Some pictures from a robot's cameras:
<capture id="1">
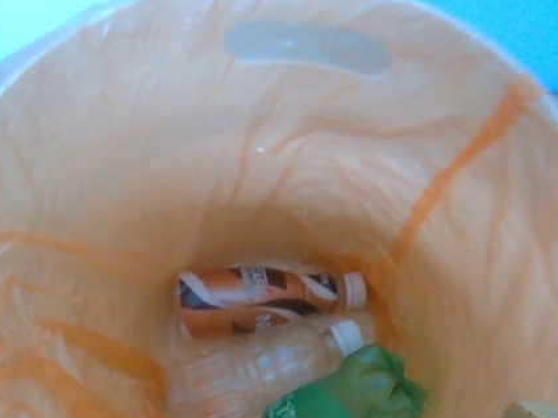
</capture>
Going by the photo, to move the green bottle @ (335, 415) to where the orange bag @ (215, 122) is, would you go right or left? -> Left
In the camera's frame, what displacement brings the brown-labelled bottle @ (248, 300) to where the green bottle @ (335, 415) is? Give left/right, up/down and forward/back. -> 2.2 inches right; 2.7 inches down; 3.1 inches back
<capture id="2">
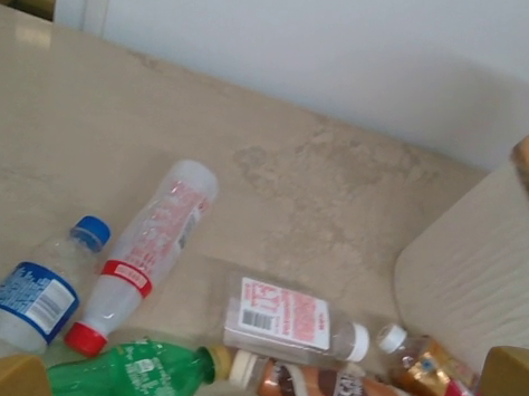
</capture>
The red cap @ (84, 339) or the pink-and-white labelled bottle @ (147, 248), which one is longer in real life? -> The pink-and-white labelled bottle
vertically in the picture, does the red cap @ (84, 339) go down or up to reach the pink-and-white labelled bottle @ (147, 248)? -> Up
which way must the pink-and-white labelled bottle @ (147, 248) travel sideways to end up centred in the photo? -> Right
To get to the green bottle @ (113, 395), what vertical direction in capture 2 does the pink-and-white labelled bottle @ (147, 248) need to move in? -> Down
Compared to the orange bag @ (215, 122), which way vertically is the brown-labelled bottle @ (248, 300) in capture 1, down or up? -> Down
